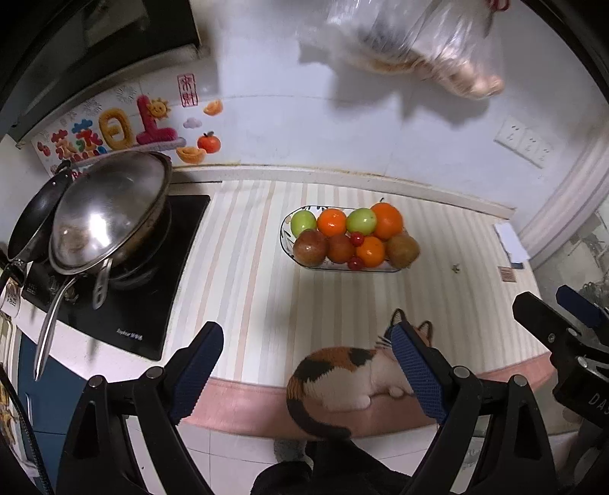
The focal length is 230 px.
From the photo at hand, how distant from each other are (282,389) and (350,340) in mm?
144

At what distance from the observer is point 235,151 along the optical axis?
0.518m

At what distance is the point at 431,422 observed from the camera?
11.88 inches

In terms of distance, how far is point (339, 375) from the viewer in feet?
1.153

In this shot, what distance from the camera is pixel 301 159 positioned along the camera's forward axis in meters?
0.540

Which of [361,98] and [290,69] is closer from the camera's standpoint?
[290,69]

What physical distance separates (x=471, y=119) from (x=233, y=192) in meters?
0.620

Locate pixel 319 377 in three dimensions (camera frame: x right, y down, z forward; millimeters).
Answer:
(23, 196, 348)

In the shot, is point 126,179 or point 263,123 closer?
point 126,179

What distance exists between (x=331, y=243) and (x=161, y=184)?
33.4cm

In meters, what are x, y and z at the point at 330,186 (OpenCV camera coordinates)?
(0.065, -0.184, 0.586)

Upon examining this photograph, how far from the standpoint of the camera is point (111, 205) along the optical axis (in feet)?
0.969

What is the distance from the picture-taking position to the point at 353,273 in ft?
1.496

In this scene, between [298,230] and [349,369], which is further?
[298,230]

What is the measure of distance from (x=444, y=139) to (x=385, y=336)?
0.472 metres

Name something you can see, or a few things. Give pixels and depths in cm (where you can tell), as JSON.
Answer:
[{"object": "black cooktop", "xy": [152, 289], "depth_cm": 39.7}, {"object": "glass fruit dish", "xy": [286, 225]}]

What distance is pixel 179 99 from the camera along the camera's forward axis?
1.226ft

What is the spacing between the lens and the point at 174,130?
44.4cm
